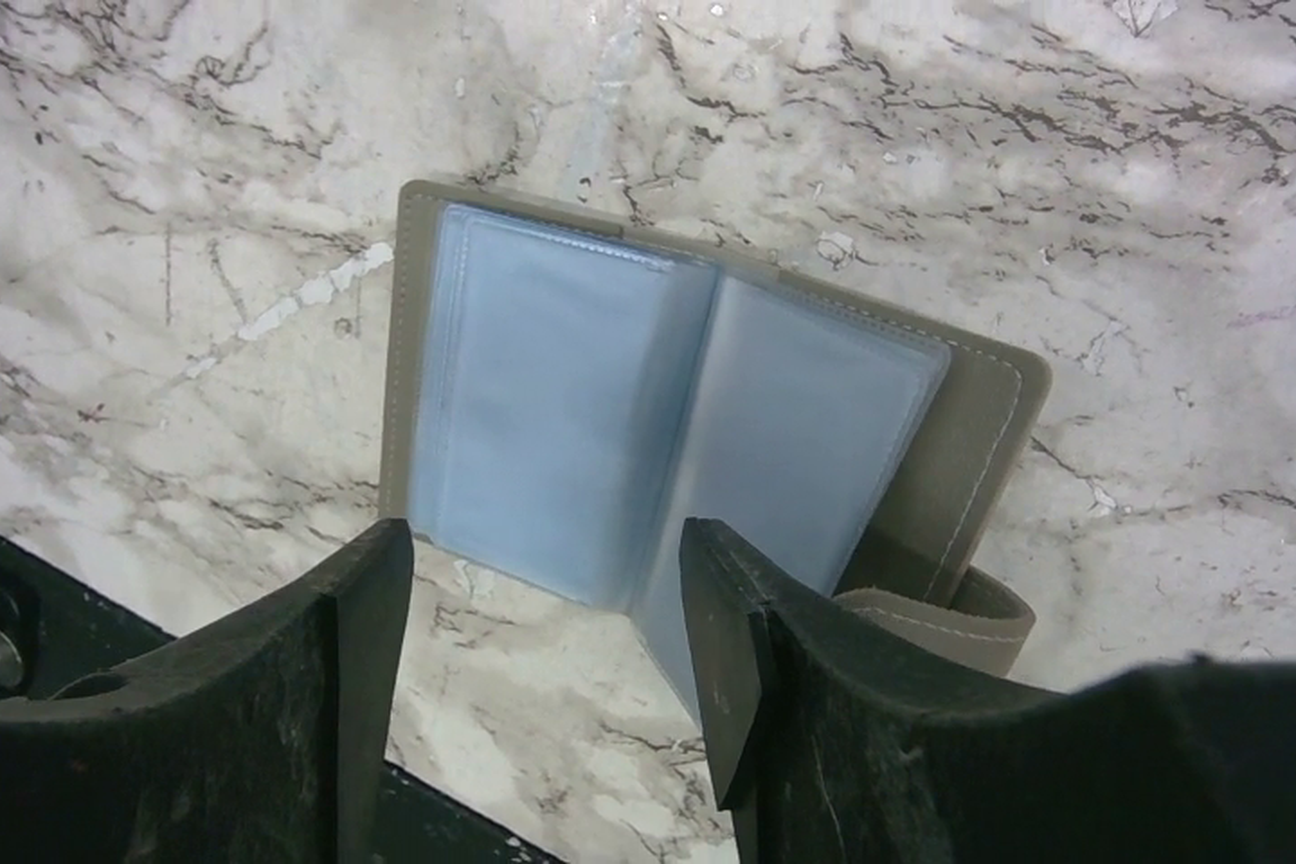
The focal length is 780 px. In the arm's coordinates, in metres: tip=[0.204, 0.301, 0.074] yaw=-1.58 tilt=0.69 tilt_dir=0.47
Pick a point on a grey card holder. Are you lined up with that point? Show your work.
Grey card holder: pixel (643, 382)
Where the gripper would land if lowered vertically: (616, 467)
Error right in the image ≈ 0.006 m
Error up in the image ≈ 0.022 m
Image right, in the arm's axes = (cos(yaw), sin(yaw)) = (cos(-1.58), sin(-1.58)) = (-0.009, -1.000)
Image up, in the arm's axes = (-sin(yaw), cos(yaw)) = (1.000, -0.009)
Move = error right * image right + error up * image up = 0.006 * (-0.009, -1.000) + 0.022 * (1.000, -0.009) = (0.022, -0.006) m
New position = tip + move = (0.204, 0.301) + (0.022, -0.006) = (0.226, 0.295) m
Distance to move = sqrt(0.022^2 + (-0.006)^2) = 0.023 m
Lined up (within 0.02 m)? 0.023 >= 0.02, so no
